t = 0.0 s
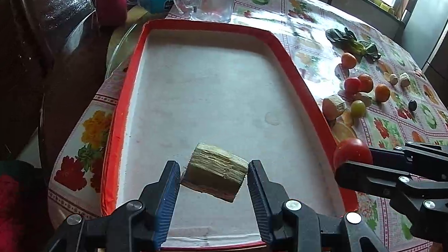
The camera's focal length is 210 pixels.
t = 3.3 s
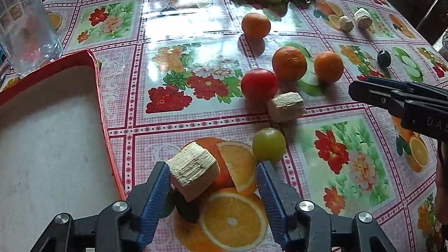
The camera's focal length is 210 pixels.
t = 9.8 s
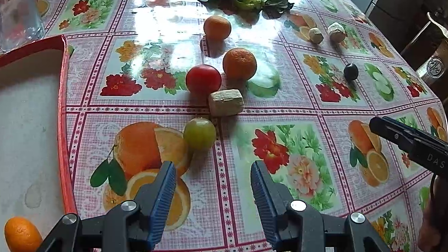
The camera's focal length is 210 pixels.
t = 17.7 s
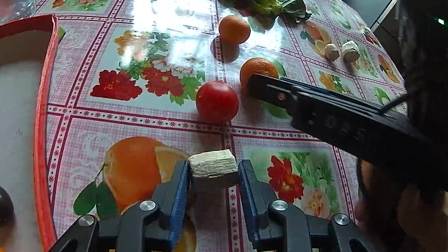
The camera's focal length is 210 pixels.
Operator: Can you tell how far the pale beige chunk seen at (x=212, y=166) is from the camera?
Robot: Approx. 0.114 meters
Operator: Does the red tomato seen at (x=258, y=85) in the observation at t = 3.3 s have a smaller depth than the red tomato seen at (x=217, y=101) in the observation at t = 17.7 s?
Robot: No
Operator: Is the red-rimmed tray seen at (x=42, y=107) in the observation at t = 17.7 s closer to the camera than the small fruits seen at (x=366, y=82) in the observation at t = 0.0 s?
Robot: Yes
